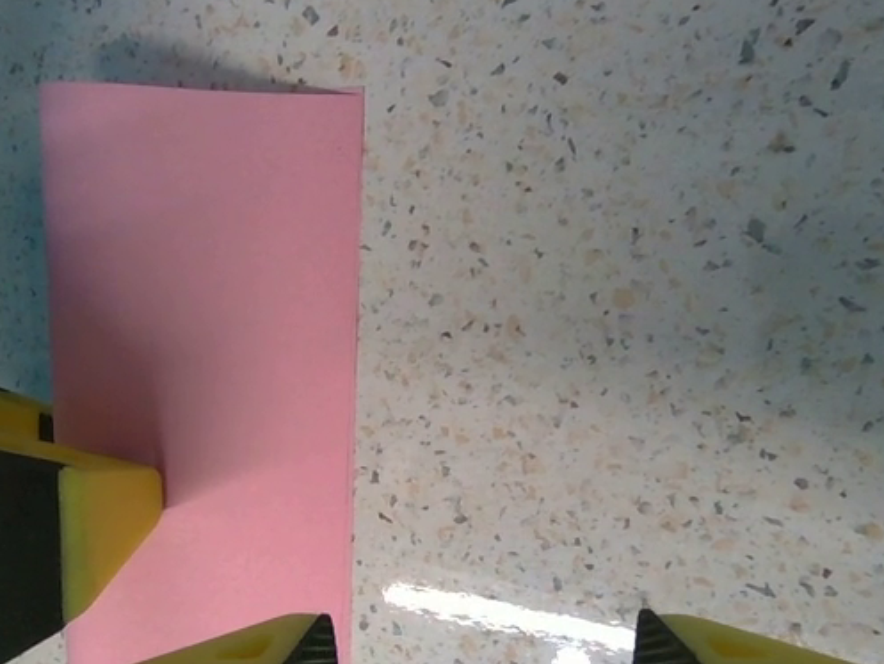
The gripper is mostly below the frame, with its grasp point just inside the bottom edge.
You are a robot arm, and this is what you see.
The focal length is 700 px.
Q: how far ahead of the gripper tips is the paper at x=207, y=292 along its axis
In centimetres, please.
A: Looks like 10.6 centimetres.
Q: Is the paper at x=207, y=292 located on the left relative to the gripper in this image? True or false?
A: True.
